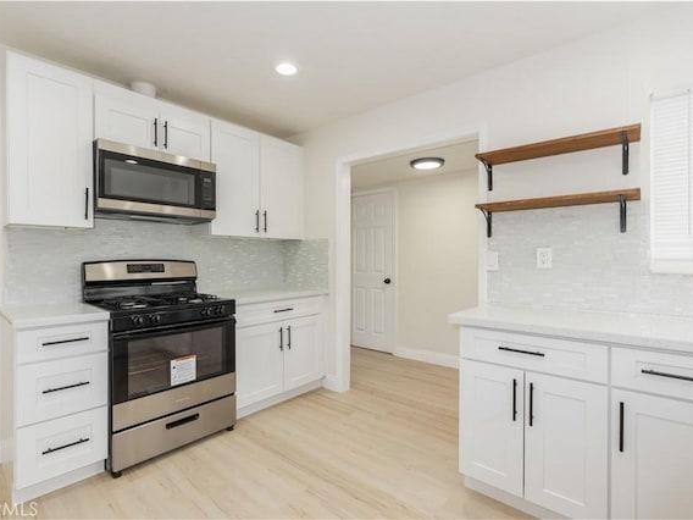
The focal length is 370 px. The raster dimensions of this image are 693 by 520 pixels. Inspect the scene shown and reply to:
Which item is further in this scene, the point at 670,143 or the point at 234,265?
the point at 234,265

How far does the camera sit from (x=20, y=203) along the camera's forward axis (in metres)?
1.91

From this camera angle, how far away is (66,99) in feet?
6.71

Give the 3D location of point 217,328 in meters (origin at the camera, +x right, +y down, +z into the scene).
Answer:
(-0.85, 0.45, 2.44)

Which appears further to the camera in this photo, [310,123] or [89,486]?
[310,123]

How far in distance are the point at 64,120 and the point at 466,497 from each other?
2926 millimetres

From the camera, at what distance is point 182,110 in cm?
257

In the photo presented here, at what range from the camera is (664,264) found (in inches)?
72.7

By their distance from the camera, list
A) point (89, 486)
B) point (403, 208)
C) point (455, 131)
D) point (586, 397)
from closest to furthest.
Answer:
point (586, 397) < point (89, 486) < point (455, 131) < point (403, 208)

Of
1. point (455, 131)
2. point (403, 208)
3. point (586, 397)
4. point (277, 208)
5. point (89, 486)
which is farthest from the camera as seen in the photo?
point (403, 208)

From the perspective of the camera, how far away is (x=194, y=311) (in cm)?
229

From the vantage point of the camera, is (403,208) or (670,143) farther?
(403,208)

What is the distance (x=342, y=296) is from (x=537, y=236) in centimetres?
168

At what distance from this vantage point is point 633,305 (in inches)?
75.1

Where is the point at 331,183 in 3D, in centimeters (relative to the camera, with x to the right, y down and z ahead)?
(-14, -68, 336)

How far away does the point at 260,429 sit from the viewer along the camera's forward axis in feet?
8.55

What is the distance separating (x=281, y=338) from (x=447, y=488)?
1.58 m

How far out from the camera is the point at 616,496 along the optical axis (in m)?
1.51

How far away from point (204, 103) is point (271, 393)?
233 cm

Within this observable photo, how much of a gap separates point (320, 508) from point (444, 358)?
109 inches

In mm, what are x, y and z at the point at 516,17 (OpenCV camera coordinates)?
(853, -1217, 1903)

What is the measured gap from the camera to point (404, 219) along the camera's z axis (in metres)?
4.71

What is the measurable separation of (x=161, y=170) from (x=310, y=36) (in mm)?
1239
